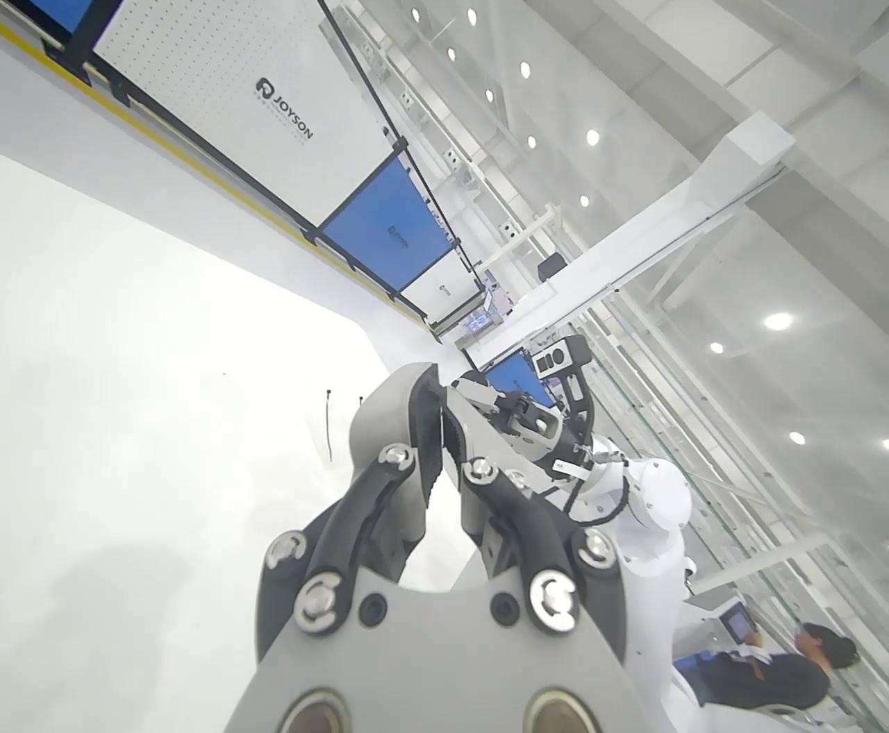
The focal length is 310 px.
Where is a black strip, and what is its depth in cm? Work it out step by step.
Location: (399, 146)
Opposite edges: (322, 230), (405, 139)
Span in the image = √((405 − 322)² + (230 − 139)²) = 123 px
Actual span ≈ 80.1 cm
Depth = focal length × actual span ÷ span in the image = 310 × 80.1 ÷ 123 = 201.9 cm
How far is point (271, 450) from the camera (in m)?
0.35
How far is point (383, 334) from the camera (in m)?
2.42
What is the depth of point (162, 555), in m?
0.22
